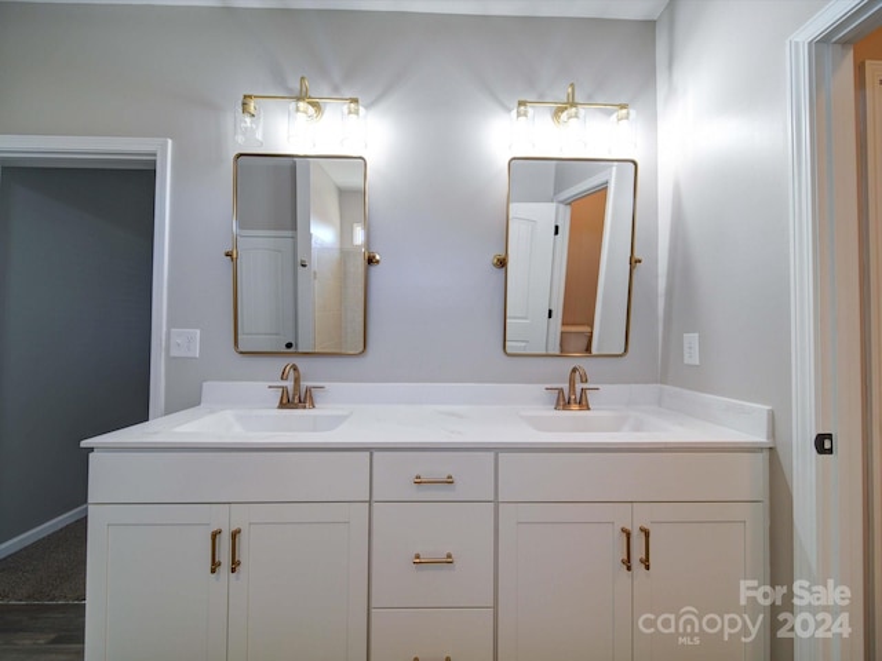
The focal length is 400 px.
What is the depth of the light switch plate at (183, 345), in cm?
163.2
